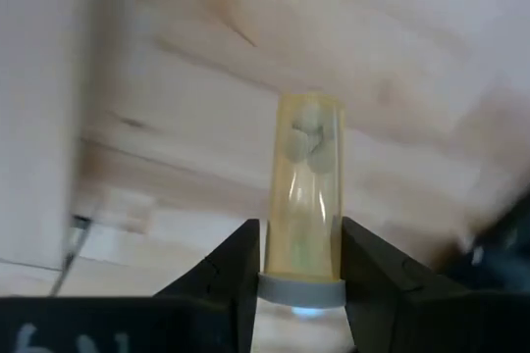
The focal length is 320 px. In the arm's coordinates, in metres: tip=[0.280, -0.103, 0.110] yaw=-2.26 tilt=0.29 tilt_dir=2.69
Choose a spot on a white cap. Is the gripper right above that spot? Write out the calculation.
White cap: pixel (301, 291)
Spot straight below the gripper: (295, 230)
Error right in the picture ≈ -0.003 m
Error up in the picture ≈ 0.007 m (measured in the arm's xy plane; from this camera angle, the point appears below the landing spot)
Picture right, in the arm's axes = (cos(yaw), sin(yaw)) = (cos(-2.26), sin(-2.26)) = (-0.636, -0.772)
Picture up, in the arm's axes = (-sin(yaw), cos(yaw)) = (0.772, -0.636)
Move = error right × picture right + error up × picture up = -0.003 × (-0.636, -0.772) + 0.007 × (0.772, -0.636) = (0.007, -0.002) m
New position = tip + move = (0.280, -0.103) + (0.007, -0.002) = (0.287, -0.105) m
Distance to move = √(0.007² + (-0.002)²) = 0.007 m
Lined up (within 0.02 m)? 0.007 < 0.02, so yes
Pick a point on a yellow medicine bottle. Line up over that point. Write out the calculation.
Yellow medicine bottle: pixel (304, 176)
Spot straight below the gripper: (295, 230)
Error right in the picture ≈ 0.001 m
Error up in the picture ≈ 0.024 m
Picture right, in the arm's axes = (cos(yaw), sin(yaw)) = (cos(-2.26), sin(-2.26)) = (-0.636, -0.772)
Picture up, in the arm's axes = (-sin(yaw), cos(yaw)) = (0.772, -0.636)
Move = error right × picture right + error up × picture up = 0.001 × (-0.636, -0.772) + 0.024 × (0.772, -0.636) = (0.018, -0.016) m
New position = tip + move = (0.280, -0.103) + (0.018, -0.016) = (0.298, -0.119) m
Distance to move = √(0.018² + (-0.016)²) = 0.024 m
Lined up before moving (within 0.02 m)? 0.024 ≥ 0.02, so no
